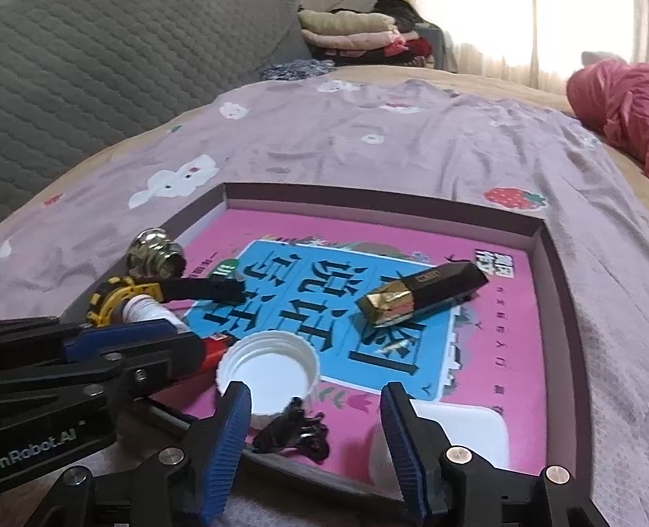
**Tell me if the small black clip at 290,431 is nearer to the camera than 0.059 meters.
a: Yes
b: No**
b

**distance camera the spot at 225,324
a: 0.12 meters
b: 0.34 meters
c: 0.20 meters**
c

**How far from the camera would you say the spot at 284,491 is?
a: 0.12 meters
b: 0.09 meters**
a

